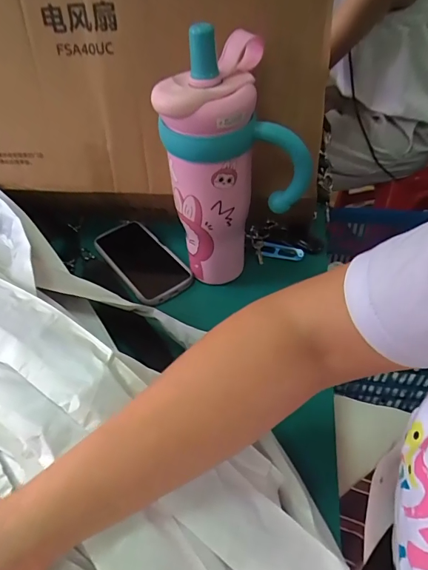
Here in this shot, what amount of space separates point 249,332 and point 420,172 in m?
1.101

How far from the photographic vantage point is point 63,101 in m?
0.511

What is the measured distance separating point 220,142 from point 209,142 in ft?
0.037

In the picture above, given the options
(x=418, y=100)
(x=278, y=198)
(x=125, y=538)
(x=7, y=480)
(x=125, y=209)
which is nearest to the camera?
(x=125, y=538)

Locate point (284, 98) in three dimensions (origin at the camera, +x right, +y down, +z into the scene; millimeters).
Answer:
(101, -267, 592)

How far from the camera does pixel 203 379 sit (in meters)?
0.274

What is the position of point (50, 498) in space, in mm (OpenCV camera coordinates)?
(-92, 121, 234)

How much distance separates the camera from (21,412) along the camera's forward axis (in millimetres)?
307

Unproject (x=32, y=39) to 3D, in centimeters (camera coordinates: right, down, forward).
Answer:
(-21.1, -28.4, 47.9)

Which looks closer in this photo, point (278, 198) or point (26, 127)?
point (278, 198)

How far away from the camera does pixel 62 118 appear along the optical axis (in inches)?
20.69

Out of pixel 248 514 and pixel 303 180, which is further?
pixel 303 180

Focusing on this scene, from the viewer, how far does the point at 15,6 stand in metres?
0.462

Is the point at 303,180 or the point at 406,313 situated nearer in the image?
the point at 406,313

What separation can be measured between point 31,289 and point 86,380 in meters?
0.160

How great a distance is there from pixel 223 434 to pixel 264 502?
0.092 meters

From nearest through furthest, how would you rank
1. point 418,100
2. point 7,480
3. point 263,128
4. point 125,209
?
point 7,480
point 263,128
point 125,209
point 418,100

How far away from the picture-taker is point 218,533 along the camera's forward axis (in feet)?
0.969

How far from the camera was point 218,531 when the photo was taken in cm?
29.6

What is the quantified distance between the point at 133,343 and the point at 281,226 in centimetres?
28.7

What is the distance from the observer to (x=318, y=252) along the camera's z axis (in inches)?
23.79

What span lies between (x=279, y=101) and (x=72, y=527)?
573mm

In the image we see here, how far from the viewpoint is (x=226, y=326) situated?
295 mm
